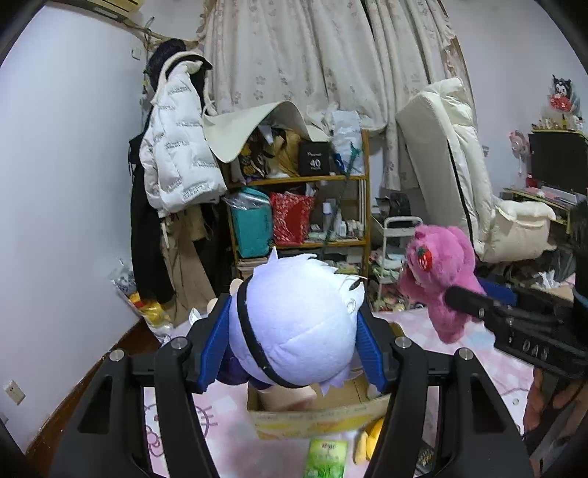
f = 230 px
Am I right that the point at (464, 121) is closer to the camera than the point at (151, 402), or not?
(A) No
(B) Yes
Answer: (A) No
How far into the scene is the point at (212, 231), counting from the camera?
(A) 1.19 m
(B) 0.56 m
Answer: (A) 1.19 m
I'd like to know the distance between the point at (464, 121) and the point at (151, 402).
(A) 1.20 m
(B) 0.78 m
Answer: (A) 1.20 m
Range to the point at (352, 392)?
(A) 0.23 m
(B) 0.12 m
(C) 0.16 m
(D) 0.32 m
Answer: (D) 0.32 m
